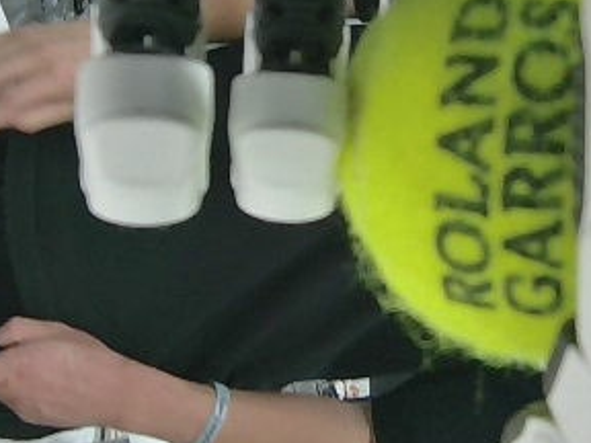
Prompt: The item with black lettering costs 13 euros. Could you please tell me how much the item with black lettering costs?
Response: It costs 13 euros.

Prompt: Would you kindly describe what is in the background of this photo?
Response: A person in dark clothing

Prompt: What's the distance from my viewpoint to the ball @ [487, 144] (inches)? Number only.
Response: 4.2

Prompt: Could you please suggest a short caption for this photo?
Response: Tennis ball beside white gripper fingers

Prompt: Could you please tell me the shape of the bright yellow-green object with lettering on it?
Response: It is round, like a sphere.

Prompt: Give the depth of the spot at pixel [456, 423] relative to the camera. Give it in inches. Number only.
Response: 34.1

